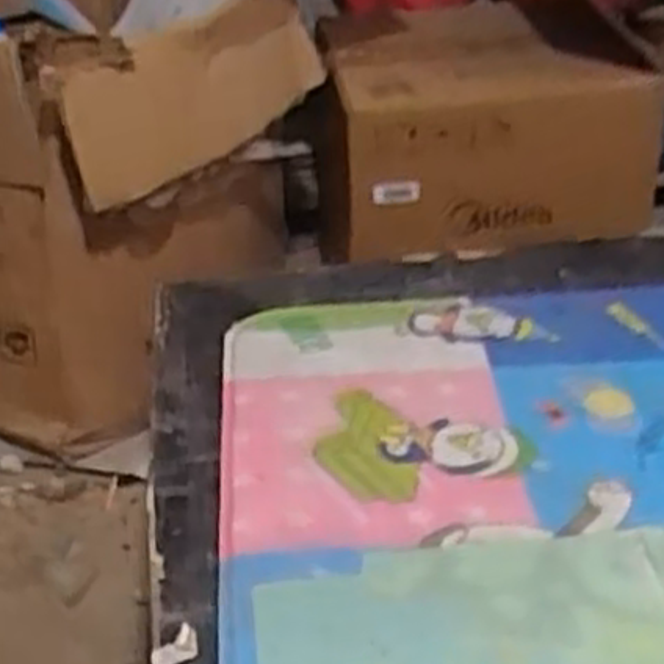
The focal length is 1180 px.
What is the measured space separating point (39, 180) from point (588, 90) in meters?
0.584

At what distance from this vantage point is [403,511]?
2.579ft

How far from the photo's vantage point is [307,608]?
2.299 ft

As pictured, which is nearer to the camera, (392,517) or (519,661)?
(519,661)

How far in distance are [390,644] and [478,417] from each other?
0.247 meters

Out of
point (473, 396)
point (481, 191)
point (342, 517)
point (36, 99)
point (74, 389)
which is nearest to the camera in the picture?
point (342, 517)

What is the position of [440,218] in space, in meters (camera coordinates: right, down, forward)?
(0.123, -0.127, 1.377)

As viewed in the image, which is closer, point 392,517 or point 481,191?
point 392,517

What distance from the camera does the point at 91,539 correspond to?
3.918 ft

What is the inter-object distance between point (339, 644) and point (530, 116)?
30.49 inches

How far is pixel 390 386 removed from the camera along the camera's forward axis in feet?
2.999

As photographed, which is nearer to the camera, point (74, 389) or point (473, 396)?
point (473, 396)

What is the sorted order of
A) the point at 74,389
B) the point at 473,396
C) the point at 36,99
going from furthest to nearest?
the point at 74,389, the point at 36,99, the point at 473,396

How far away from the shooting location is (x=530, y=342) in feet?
3.155

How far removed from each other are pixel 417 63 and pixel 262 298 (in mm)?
492

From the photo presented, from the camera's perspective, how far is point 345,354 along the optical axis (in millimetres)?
946

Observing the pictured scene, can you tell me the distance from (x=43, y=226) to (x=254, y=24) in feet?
0.992

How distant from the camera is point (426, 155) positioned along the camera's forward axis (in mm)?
1350

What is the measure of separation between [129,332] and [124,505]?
0.611 feet

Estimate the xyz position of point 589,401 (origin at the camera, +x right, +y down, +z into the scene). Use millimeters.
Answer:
(190, 53, 882)

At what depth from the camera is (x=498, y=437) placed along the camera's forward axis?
0.845 m

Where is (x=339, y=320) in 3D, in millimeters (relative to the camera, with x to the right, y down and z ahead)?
(5, -9, 1013)

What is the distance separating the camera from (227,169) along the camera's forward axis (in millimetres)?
1203
